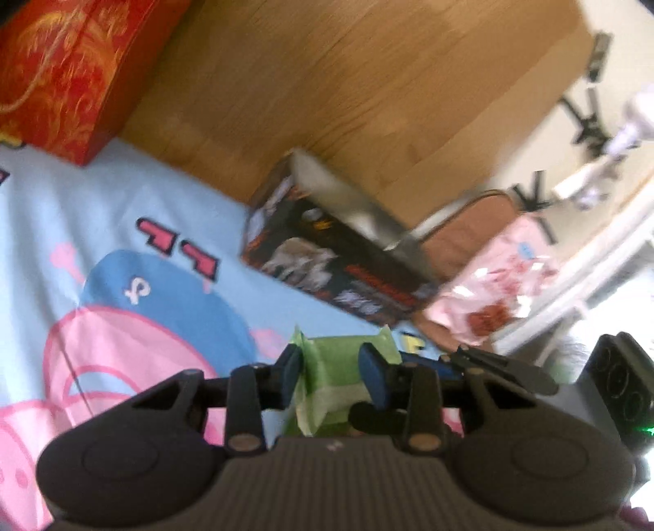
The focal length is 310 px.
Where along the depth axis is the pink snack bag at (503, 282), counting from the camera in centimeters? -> 40.1 cm or so.
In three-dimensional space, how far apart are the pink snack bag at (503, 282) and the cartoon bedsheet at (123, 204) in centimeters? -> Around 47.0 cm, point to point.
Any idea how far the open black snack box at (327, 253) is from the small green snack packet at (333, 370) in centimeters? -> About 12.5 cm apart.
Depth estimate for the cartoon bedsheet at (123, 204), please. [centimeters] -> Around 18.9 cm.
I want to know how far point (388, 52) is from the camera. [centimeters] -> The camera is 24.1 cm from point (388, 52).
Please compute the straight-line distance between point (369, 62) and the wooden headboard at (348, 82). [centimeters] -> About 3.2 cm.
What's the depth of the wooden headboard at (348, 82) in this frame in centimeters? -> The depth is 26.5 cm.
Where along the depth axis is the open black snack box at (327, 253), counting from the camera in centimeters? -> It's about 25.5 cm away.
